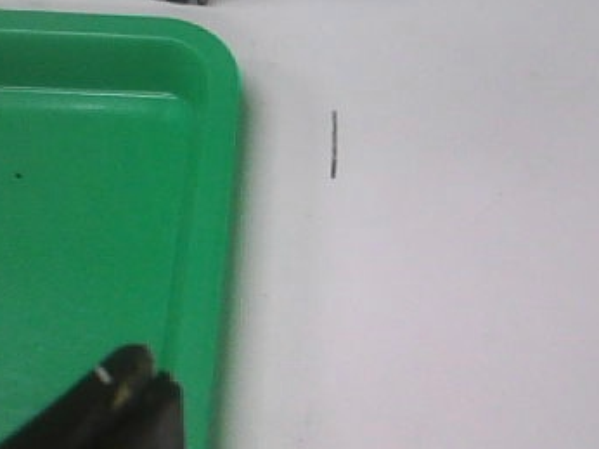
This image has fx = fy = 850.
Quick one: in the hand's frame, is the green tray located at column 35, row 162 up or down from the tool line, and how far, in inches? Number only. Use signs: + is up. -2.3
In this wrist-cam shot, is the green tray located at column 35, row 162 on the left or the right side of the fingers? left
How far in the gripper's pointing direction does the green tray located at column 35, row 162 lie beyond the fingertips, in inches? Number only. 10.0
